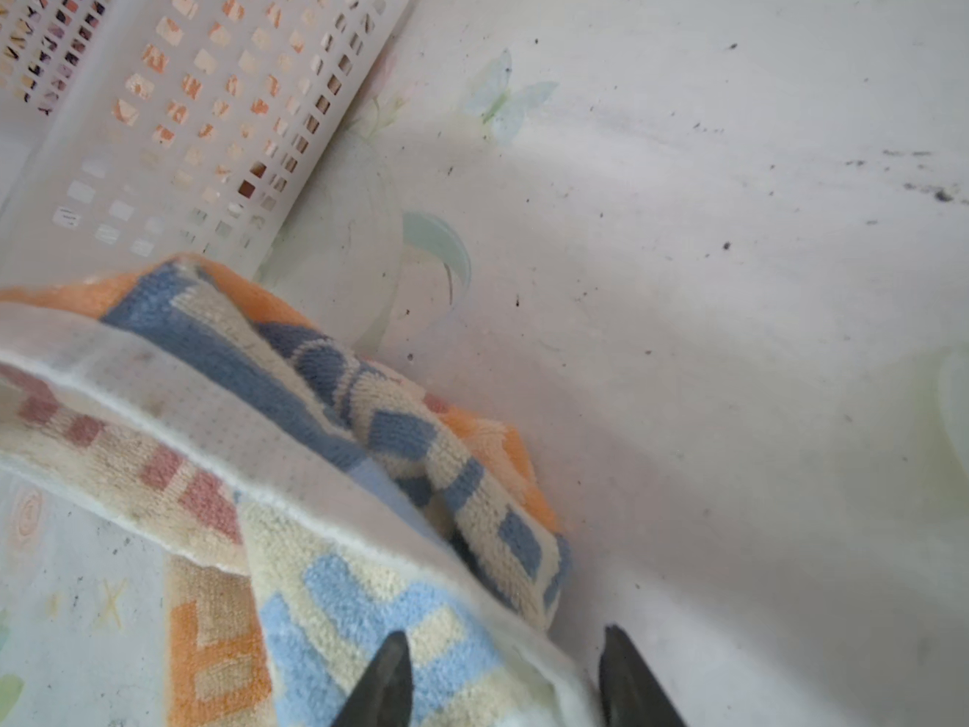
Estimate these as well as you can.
Want the white basket near (x=153, y=53) farther from the image centre? Push it from which side, left or right? -> right
Which side of the image is free of the striped towel near (x=153, y=391), right or left? -> right
